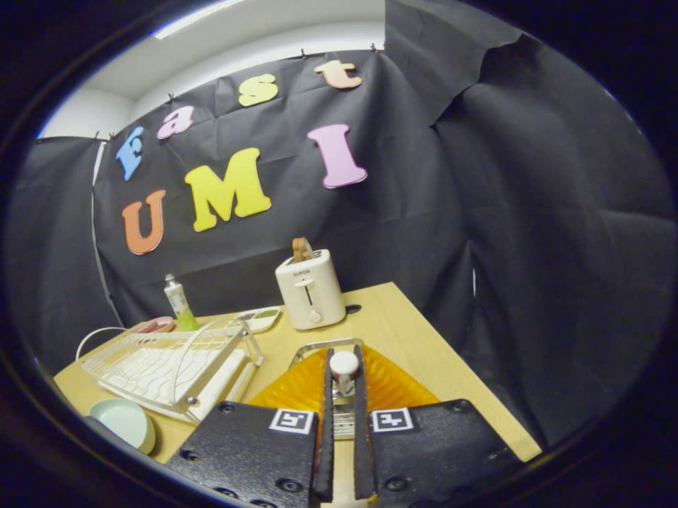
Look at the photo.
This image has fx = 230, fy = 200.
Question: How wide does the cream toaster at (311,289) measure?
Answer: about 12.0 cm

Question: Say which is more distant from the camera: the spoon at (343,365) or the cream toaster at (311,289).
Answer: the cream toaster

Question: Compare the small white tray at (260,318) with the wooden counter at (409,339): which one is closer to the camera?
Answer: the wooden counter

